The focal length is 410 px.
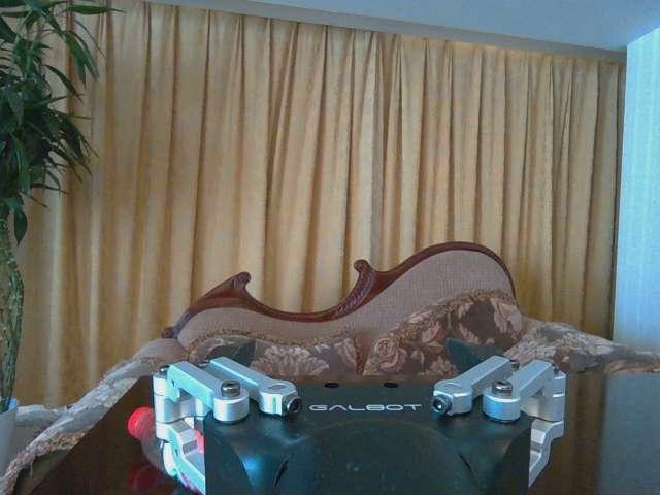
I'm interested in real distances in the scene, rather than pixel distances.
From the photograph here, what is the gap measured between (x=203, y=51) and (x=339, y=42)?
0.804 metres

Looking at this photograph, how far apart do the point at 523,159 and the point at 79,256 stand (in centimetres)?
278.9

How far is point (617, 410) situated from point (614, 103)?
2.898m

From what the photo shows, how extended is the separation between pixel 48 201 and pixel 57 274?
1.313 ft

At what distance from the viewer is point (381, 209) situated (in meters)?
2.526

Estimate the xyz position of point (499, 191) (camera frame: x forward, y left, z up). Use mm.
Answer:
(2647, -1096, 400)

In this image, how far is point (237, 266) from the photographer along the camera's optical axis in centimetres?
238.5

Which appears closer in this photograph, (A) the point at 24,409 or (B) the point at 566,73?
(A) the point at 24,409

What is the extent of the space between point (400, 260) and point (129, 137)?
5.686 ft

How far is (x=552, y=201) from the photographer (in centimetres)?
269.0

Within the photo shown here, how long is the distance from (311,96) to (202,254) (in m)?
1.142

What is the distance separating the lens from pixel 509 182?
8.762ft

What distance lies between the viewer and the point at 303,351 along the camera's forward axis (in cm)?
168.8

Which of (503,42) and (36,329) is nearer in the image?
(36,329)

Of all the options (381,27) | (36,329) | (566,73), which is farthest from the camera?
(566,73)

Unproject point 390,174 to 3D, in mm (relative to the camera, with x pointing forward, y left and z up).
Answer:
(2545, -367, 487)

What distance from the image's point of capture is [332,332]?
1832 millimetres

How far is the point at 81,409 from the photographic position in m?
1.019

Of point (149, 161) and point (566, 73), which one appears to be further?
point (566, 73)

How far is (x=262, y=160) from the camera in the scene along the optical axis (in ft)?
7.824

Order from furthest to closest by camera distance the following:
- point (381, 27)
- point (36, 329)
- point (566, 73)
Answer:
point (566, 73) → point (381, 27) → point (36, 329)

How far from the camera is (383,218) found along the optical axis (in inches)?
99.78

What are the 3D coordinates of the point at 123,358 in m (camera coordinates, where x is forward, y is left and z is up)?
(2.252, 1.161, -0.589)
